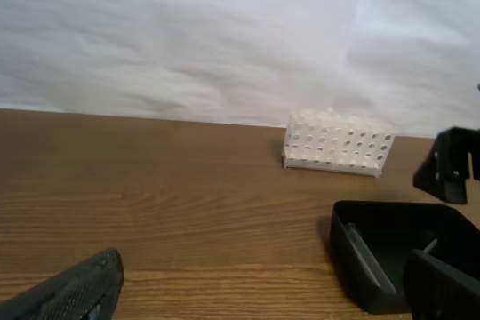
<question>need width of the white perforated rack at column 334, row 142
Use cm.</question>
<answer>9.6 centimeters</answer>
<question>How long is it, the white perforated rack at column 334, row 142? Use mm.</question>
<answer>185 millimeters</answer>
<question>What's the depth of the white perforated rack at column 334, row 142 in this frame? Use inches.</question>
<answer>19.2 inches</answer>
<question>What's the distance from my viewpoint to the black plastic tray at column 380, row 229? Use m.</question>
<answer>0.388 meters</answer>
